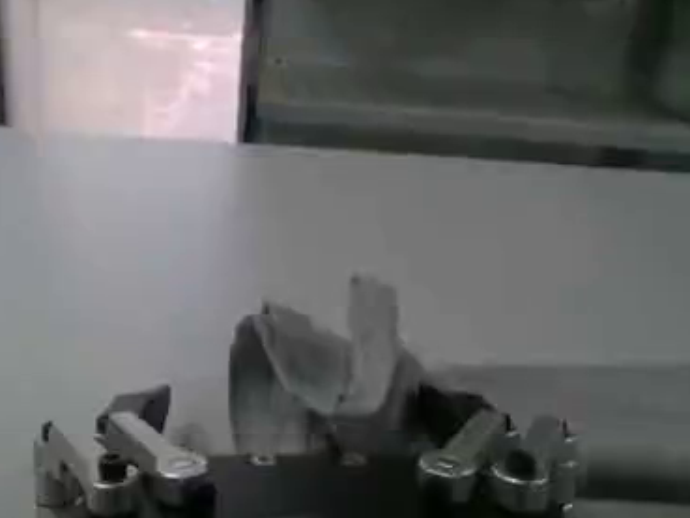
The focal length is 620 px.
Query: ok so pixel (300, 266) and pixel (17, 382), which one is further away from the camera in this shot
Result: Pixel (300, 266).
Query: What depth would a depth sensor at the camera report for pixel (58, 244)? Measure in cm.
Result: 35 cm.
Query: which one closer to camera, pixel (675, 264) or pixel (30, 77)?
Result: Pixel (675, 264).
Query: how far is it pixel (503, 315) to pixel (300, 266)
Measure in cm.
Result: 12 cm.
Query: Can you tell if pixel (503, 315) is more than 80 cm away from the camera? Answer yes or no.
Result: No.
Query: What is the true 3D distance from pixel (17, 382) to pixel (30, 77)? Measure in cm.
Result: 164 cm.
